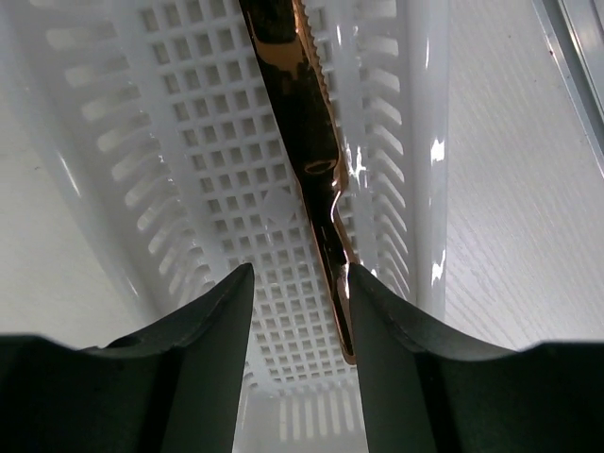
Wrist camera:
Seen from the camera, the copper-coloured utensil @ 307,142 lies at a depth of 12.8cm.
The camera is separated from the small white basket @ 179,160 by 14.4cm.
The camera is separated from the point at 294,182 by 14.5cm.
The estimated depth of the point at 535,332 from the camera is 20.3cm.
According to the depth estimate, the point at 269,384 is 21.1cm from the camera.
